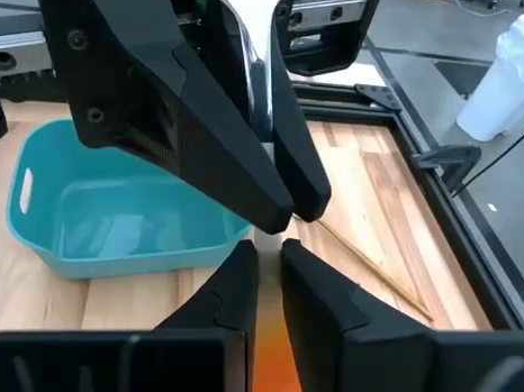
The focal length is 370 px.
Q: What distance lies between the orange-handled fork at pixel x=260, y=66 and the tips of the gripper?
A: 54 mm in a straight line.
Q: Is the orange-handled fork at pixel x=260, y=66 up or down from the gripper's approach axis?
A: The gripper should go up.
